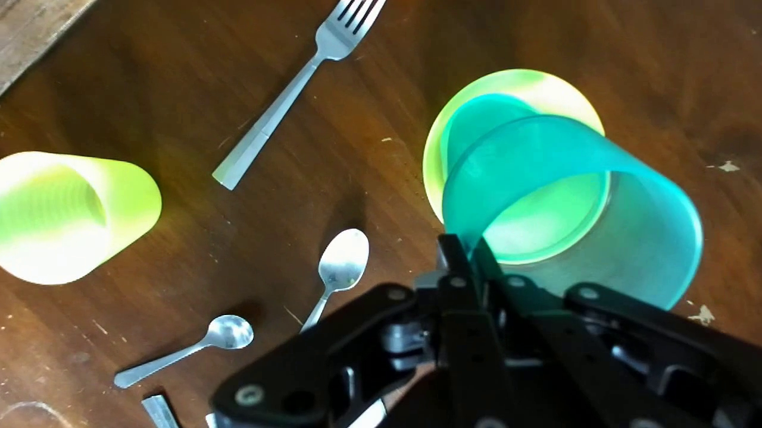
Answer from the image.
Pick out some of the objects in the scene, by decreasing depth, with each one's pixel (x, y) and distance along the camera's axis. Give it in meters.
silver utensil handle: [125, 378]; 0.360 m
silver metal spoon: [228, 331]; 0.344 m
silver metal spoon: [343, 262]; 0.334 m
silver utensil handle: [230, 171]; 0.330 m
silver metal fork: [344, 27]; 0.310 m
yellow-green plastic cup: [62, 217]; 0.299 m

